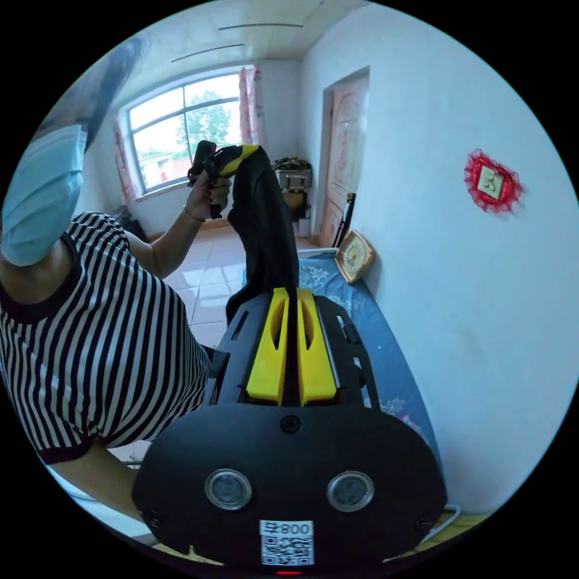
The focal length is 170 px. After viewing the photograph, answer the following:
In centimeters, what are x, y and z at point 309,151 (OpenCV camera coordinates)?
(23.7, -194.3, 181.3)

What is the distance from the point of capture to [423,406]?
648 mm

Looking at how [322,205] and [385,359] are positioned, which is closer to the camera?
[385,359]

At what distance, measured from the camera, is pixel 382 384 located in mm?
764

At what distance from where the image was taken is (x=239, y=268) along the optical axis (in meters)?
2.288

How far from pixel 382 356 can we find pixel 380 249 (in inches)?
26.94

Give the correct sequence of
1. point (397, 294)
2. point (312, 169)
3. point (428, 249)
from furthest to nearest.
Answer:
1. point (312, 169)
2. point (397, 294)
3. point (428, 249)

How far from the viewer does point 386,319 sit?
1.054m

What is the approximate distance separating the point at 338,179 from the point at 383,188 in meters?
0.881

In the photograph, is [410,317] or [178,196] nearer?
[410,317]

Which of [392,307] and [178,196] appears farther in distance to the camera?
[178,196]

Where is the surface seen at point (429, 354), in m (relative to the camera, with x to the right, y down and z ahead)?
(0.715, 0.311, 0.682)

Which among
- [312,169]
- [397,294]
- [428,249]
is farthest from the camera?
[312,169]

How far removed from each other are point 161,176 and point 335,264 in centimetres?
322.2

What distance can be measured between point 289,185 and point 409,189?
173.3 centimetres

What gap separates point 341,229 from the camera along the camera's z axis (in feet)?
4.848

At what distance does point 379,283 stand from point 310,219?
165.0 cm

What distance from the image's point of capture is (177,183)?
7.032 feet

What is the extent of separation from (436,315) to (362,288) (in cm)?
65.7

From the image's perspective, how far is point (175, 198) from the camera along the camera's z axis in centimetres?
222.8

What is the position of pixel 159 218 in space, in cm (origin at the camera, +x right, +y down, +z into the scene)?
(-241.0, -138.7, 234.4)

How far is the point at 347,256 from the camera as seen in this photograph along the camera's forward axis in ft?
4.401

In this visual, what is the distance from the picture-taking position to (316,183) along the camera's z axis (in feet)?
6.169
